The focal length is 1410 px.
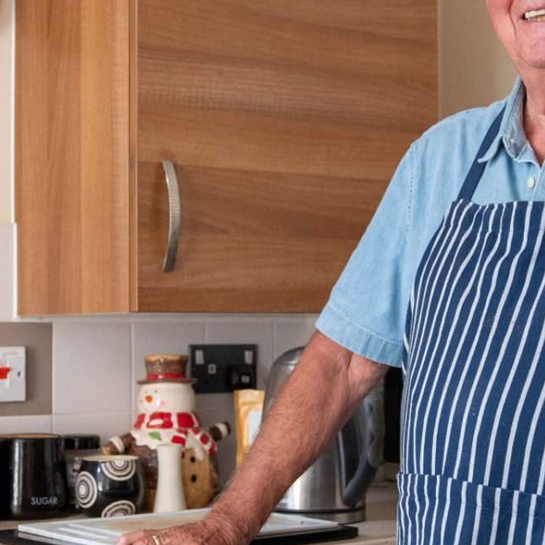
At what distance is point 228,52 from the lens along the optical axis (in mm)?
2094

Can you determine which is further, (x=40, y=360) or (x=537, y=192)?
(x=40, y=360)

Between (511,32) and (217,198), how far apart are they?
692mm

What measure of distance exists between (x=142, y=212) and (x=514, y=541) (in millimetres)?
859

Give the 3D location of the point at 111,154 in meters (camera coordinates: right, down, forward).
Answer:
(-0.23, -0.17, 2.02)

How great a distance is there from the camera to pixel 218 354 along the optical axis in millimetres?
2419

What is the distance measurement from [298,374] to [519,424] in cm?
41

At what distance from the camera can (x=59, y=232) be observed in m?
2.13

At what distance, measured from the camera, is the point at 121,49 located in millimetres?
2016

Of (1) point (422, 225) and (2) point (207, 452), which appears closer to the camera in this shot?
(1) point (422, 225)

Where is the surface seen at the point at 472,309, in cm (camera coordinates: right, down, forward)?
(20, 4, 142)

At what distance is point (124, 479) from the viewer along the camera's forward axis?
6.69 ft

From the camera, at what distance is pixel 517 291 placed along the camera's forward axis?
1388 millimetres

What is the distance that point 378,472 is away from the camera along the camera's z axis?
2.39 metres

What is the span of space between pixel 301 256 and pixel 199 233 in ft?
0.64

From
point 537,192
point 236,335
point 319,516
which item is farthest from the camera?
point 236,335

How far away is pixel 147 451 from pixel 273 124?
52 centimetres

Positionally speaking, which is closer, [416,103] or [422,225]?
[422,225]

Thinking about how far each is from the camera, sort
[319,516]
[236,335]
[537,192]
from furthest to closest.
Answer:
[236,335]
[319,516]
[537,192]

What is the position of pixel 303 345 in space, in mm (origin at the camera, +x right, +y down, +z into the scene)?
(55, 130, 2502)

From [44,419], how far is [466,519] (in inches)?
41.6

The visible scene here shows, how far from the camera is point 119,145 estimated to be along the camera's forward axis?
79.3 inches

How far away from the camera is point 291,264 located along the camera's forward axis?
2.16 meters
